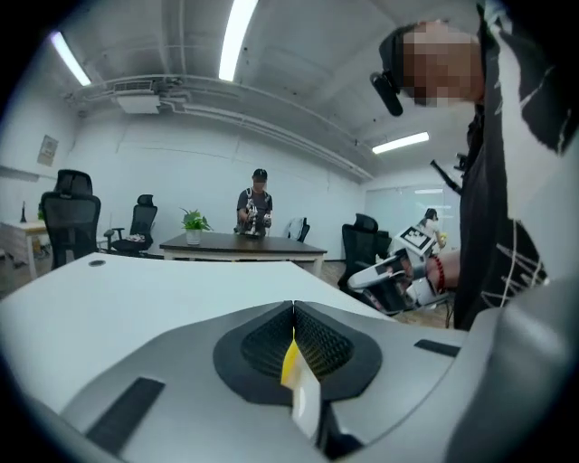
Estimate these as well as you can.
(1) please estimate depth for pixel [311, 248]
Measure in m. A rough figure will do.
Solution: In camera coordinates, pixel [311, 248] has a depth of 1.3m.
(2) I want the depth gap: how far behind pixel [239, 168] is pixel [291, 206]? Measure in m. A rough figure will do.
Solution: From the viewpoint, pixel [291, 206] is farther than pixel [239, 168] by approximately 0.5m.
(3) Which sits closer to the camera, pixel [270, 295] or pixel [253, 156], in this frame?
Solution: Of pixel [270, 295] and pixel [253, 156], nearest the camera position is pixel [270, 295].
(4) Is the distance from the camera to pixel [198, 130] smaller than the distance from the camera to pixel [324, 195]?
Solution: yes
(5) Estimate, in the real 3D scene, the distance from pixel [311, 248] to pixel [239, 168]. Measure in m. A rough figure will do.
Solution: Between pixel [311, 248] and pixel [239, 168], the distance is 2.2m.
